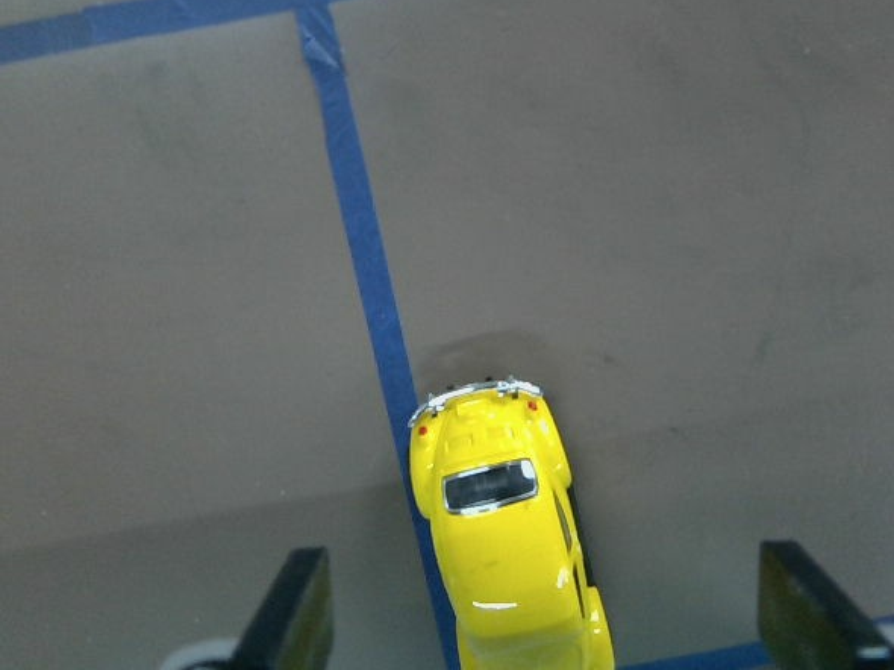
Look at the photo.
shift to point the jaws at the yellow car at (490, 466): 11 mm left and 11 mm up
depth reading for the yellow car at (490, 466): 190 mm
